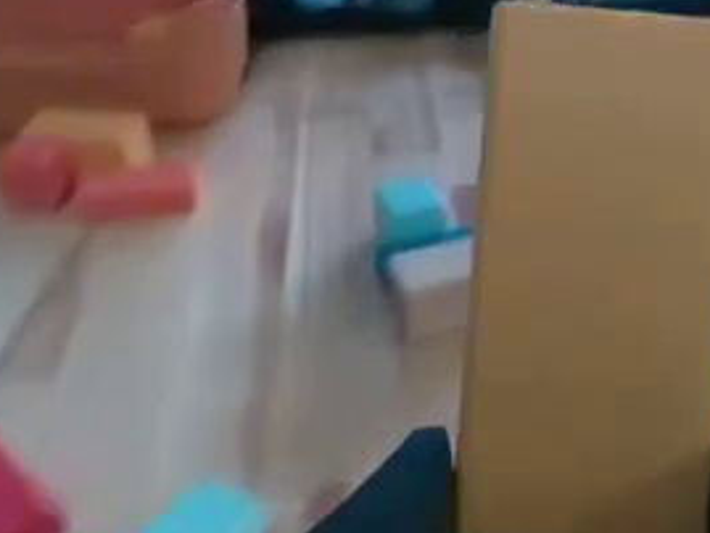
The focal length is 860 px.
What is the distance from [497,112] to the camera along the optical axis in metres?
0.093

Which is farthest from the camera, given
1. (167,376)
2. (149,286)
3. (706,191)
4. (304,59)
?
(304,59)

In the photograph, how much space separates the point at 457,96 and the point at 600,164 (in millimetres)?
498

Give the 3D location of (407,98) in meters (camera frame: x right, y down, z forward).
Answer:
(0.037, -0.110, 0.579)

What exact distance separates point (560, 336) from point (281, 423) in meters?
0.275

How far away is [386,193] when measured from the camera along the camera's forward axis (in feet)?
1.414

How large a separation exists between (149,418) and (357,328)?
96 mm

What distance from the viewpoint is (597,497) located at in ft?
0.303

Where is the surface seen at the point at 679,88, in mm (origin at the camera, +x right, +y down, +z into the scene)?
(35, -19, 90)

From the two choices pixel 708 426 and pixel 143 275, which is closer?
pixel 708 426

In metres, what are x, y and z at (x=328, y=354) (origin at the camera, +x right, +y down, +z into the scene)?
(-0.010, 0.039, 0.387)

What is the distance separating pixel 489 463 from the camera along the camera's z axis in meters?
0.094

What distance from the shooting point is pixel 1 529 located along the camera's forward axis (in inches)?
12.35

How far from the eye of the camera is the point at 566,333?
3.64 inches

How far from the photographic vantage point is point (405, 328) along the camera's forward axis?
38.7cm

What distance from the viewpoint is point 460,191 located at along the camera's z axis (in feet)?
1.586

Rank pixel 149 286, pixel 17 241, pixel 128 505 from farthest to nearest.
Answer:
pixel 17 241, pixel 149 286, pixel 128 505

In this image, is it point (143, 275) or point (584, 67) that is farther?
point (143, 275)

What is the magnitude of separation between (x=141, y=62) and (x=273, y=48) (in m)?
0.153

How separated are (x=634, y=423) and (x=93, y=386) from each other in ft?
1.075

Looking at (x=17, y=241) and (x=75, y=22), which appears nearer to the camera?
(x=17, y=241)

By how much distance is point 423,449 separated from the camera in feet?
0.320

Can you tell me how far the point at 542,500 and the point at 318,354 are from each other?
0.297 meters
